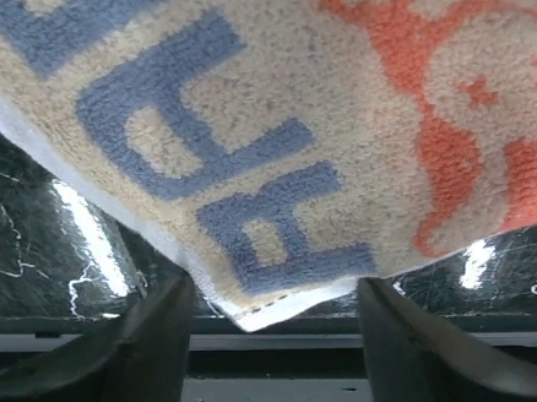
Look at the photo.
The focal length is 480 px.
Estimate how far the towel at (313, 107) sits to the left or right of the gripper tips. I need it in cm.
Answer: Right by 0.9 cm
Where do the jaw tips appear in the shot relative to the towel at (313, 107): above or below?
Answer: Below
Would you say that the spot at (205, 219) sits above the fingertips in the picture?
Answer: Yes
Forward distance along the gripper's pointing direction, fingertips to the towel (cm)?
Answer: 0.6 cm
